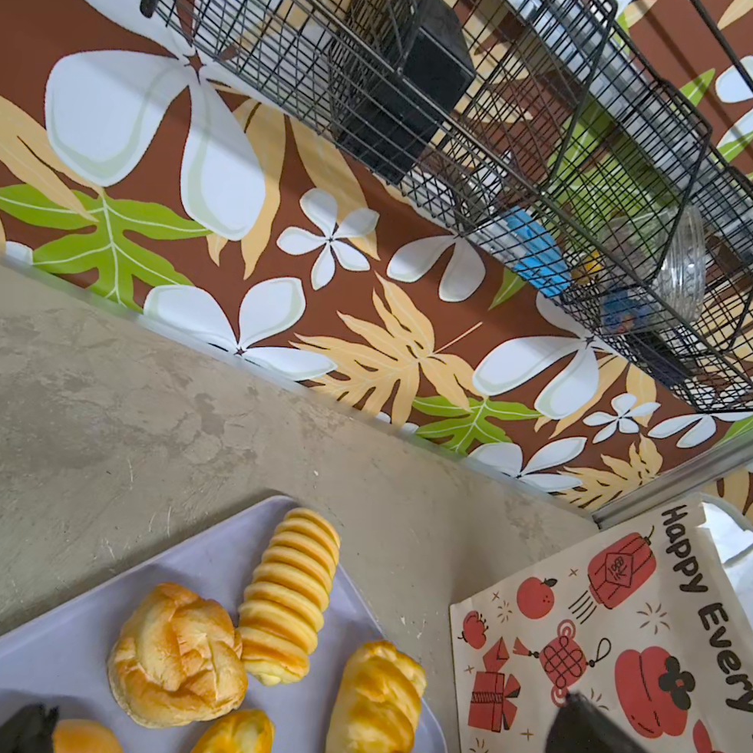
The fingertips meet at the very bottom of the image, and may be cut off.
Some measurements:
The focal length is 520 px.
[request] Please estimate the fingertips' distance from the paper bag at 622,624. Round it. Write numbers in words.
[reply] forty centimetres
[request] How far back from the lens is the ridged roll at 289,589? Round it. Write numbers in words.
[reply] forty-one centimetres
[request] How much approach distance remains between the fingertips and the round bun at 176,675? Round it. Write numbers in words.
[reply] sixteen centimetres
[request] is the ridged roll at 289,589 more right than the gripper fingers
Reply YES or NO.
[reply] NO
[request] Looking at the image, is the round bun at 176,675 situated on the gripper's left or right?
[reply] left
